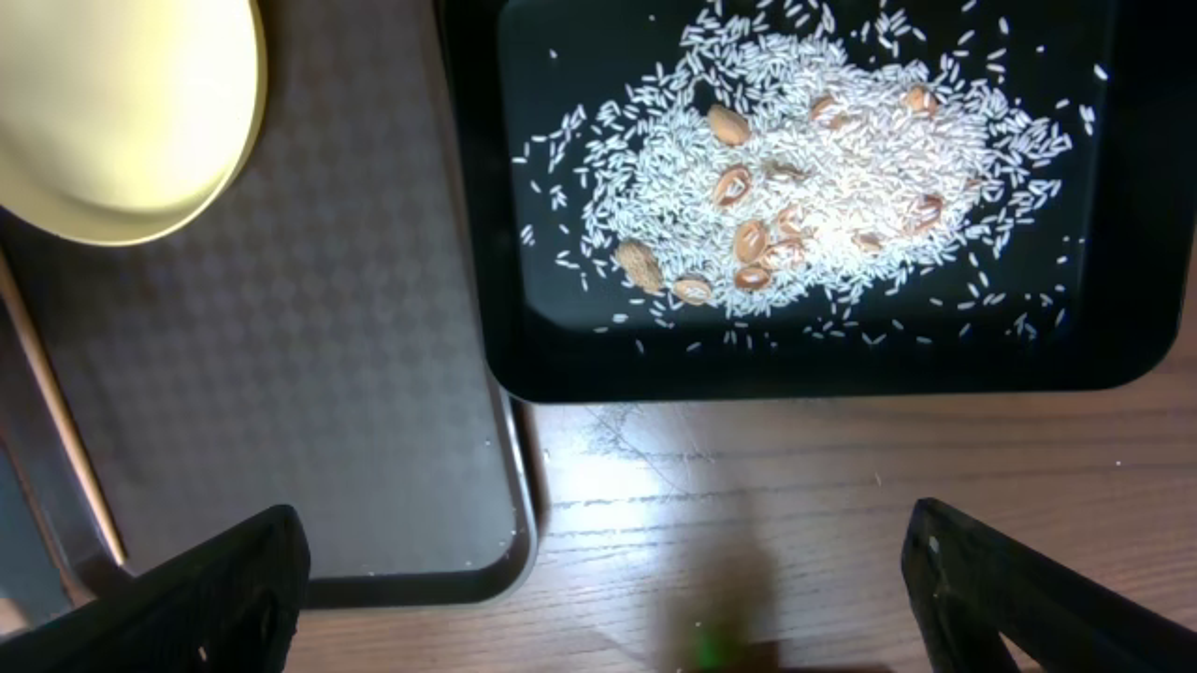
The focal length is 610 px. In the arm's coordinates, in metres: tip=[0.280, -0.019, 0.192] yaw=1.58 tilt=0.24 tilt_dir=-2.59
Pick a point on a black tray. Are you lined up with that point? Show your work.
Black tray: at (786, 359)
Going straight down, the gripper lands at: (648, 311)
Offset right in the image ≈ 0.066 m
Offset up in the image ≈ -0.021 m
Image right, in the arm's axes = (cos(yaw), sin(yaw)) = (cos(1.58), sin(1.58)) = (-0.009, 1.000)
Image up, in the arm's axes = (-sin(yaw), cos(yaw)) = (-1.000, -0.009)
Move = offset right × image right + offset up × image up = 0.066 × (-0.009, 1.000) + (-0.021) × (-1.000, -0.009) = (0.020, 0.066) m
Target = tip + move = (0.280, -0.019) + (0.020, 0.066) = (0.300, 0.047) m
Distance to move = √(0.020² + 0.066²) = 0.069 m
Lined up (within 0.02 m)? 0.069 ≥ 0.02, so no
